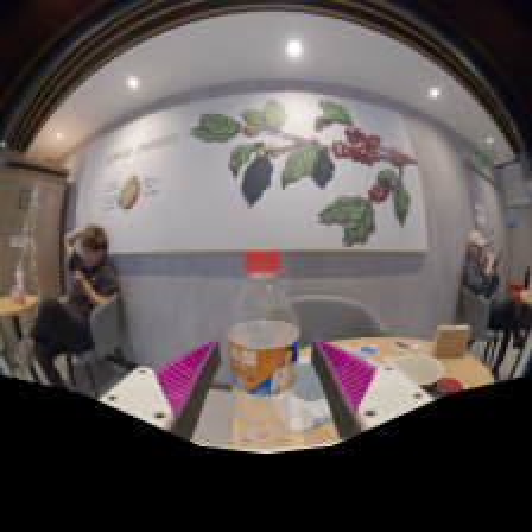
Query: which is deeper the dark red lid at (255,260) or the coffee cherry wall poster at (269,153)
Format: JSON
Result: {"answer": "coffee cherry wall poster"}
